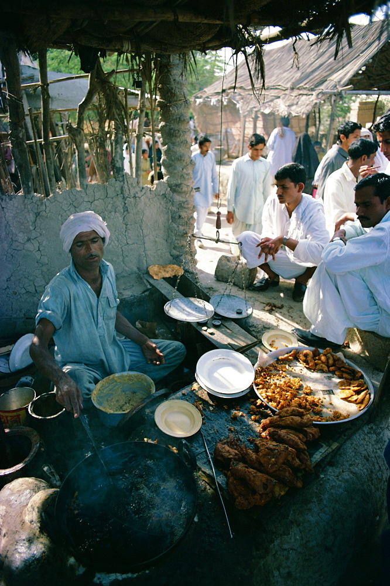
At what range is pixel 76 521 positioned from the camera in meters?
1.96

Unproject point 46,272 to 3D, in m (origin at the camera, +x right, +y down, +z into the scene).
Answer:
(-1.91, -0.26, 4.37)

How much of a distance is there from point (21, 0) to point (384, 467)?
422 centimetres

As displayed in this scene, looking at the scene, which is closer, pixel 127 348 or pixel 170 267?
pixel 127 348

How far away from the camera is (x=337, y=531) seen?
7.55ft

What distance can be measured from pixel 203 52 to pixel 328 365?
3.11 meters

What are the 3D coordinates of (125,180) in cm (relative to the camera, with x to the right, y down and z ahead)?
(-94, -152, 457)

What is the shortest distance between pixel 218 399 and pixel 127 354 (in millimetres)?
1093

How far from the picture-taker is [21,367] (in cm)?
380

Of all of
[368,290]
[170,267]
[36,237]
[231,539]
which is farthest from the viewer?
[170,267]

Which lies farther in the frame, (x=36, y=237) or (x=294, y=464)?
(x=36, y=237)

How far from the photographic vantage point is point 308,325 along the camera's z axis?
4570mm

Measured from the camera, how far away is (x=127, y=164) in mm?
11422

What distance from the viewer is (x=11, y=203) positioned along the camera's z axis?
3.94 meters

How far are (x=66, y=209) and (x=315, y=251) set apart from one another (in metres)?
3.25

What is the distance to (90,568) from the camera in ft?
5.55

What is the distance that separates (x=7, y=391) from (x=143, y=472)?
6.17ft

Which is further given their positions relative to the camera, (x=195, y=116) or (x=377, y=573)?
(x=195, y=116)

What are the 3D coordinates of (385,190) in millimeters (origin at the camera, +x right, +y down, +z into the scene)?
(1782, -964, 3186)

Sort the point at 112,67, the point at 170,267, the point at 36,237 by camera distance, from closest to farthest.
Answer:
1. the point at 36,237
2. the point at 170,267
3. the point at 112,67

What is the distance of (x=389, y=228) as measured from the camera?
3156 mm

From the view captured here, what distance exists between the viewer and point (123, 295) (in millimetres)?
4715

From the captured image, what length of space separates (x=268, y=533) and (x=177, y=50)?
385cm
